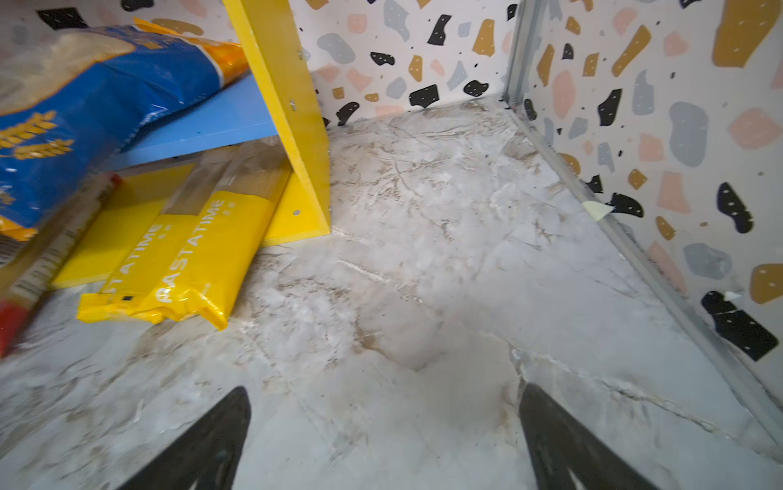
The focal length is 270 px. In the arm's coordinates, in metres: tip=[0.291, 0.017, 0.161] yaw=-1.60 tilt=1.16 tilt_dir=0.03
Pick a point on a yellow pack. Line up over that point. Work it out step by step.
Yellow pack: pixel (131, 281)
Spot straight below the gripper: (409, 446)
Offset right in the picture ≈ -0.282 m
Offset up in the picture ≈ 0.138 m
Picture right, in the arm's axes = (cos(yaw), sin(yaw)) = (cos(-1.60), sin(-1.60)) = (-0.029, -1.000)
Picture up, in the arm's axes = (-sin(yaw), cos(yaw)) = (1.000, -0.029)
Move = offset right · picture right + offset up · picture up = -0.282 · (-0.029, -1.000) + 0.138 · (1.000, -0.029) = (0.146, 0.278) m
Goal = tip + move = (0.291, 0.017) + (0.146, 0.278) = (0.437, 0.295) m
Length of the move = √(0.146² + 0.278²) = 0.314 m
Already lined up (within 0.02 m)? 0.314 ≥ 0.02, so no
